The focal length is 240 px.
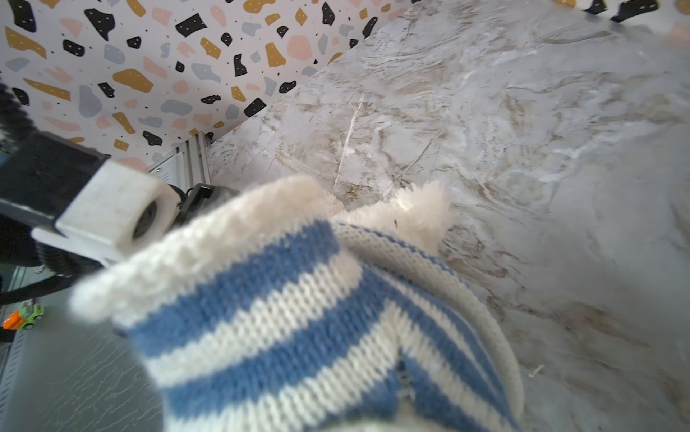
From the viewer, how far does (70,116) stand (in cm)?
50.1

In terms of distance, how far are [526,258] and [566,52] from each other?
33.1cm

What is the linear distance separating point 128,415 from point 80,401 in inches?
4.47

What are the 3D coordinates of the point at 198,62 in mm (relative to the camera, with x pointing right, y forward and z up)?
(-306, 526, 304)

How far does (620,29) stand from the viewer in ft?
1.223

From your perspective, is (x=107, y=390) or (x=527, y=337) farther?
(x=107, y=390)

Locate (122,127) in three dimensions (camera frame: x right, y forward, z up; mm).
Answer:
(-492, 549, 180)

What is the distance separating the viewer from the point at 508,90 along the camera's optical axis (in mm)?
381

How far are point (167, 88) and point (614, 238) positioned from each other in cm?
78.0

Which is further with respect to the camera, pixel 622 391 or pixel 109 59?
pixel 109 59

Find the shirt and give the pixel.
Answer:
(299, 317)

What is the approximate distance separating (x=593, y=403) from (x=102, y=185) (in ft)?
1.251

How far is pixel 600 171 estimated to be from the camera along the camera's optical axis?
292 millimetres

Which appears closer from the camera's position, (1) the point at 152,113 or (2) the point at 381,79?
(2) the point at 381,79

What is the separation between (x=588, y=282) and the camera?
25.1cm

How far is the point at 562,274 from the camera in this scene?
261mm

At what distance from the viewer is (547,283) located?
0.262 metres

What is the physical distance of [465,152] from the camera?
0.359 m
